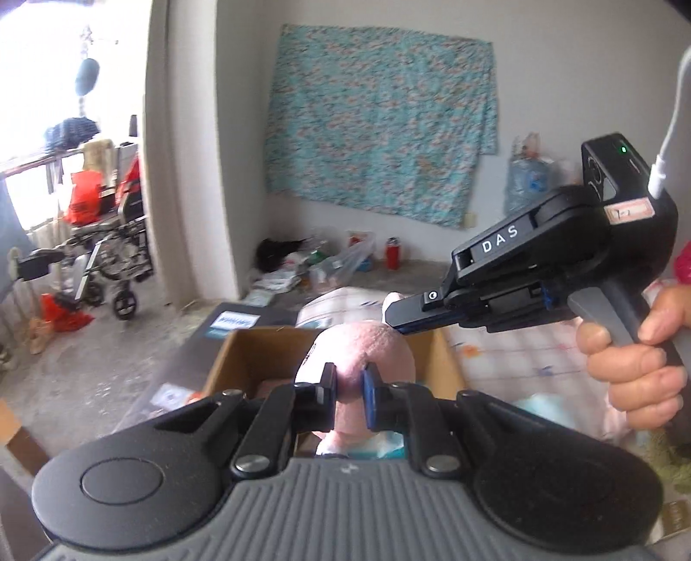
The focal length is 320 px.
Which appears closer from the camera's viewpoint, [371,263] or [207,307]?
[207,307]

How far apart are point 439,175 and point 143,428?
6.329ft

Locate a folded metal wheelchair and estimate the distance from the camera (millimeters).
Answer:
(108, 255), 1373 millimeters

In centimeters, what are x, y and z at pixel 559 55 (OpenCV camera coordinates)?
(126.8, -144.0, 123.8)

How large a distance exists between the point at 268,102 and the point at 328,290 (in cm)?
120.2

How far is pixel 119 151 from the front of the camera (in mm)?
1691

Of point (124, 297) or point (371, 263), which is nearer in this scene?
point (124, 297)

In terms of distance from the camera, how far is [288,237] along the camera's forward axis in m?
2.04

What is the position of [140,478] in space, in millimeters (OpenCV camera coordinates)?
(-43, 38, 47)

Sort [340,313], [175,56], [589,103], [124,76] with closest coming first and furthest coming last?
[340,313] < [175,56] < [589,103] < [124,76]

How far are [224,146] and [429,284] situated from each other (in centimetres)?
129.9

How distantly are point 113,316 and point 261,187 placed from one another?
3.836ft

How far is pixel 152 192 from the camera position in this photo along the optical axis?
50.33 inches

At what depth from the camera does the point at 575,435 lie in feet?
0.20

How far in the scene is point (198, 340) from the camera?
65.1 centimetres

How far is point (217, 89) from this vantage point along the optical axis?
1186 mm

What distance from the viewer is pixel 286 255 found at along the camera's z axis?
6.046 feet

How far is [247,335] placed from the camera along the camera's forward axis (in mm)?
428
